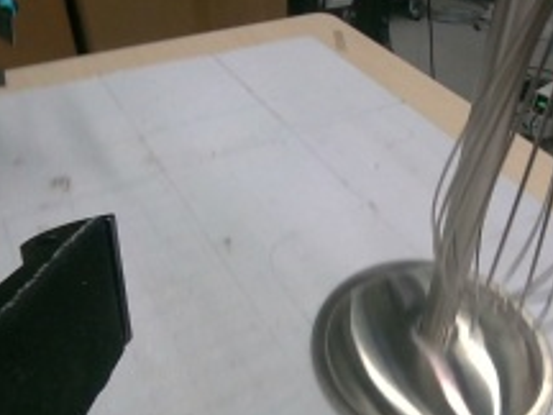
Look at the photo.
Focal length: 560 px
point column 55, row 6 distance from viewpoint - 1927mm
proximity winner point column 346, row 293 vs point column 369, row 180 - Point column 346, row 293
depth to point column 382, row 203 - 448mm
est. distance point column 382, row 203 to point column 346, row 293 - 106mm
nearer item, point column 96, row 19 vs point column 149, row 206 - Point column 149, row 206
distance point column 280, row 242 to point column 55, row 6 - 1819mm
point column 280, row 242 camera distance - 414mm
point column 369, row 180 → point column 96, row 19 length - 1703mm
